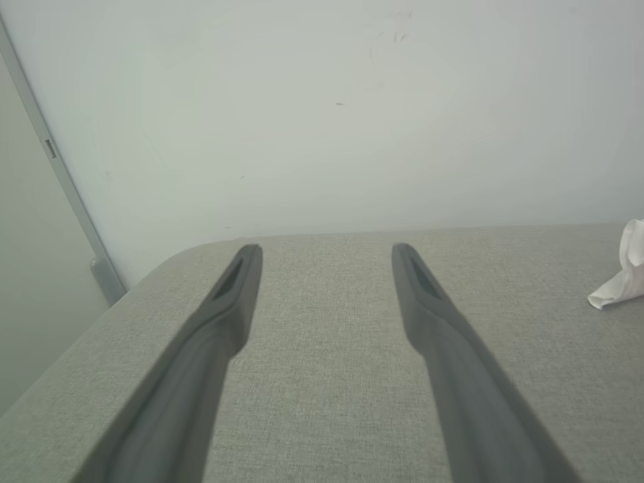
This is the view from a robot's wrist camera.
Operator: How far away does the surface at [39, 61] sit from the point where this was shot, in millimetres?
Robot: About 615 millimetres.
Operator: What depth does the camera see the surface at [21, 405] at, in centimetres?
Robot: About 30.2 centimetres.
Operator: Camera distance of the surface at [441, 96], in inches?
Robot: About 21.0 inches.
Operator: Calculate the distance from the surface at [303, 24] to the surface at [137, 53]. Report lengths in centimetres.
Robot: About 31.0 centimetres.
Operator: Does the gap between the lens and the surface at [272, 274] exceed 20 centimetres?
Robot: Yes.
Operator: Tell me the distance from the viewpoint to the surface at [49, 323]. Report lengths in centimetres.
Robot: About 69.4 centimetres.
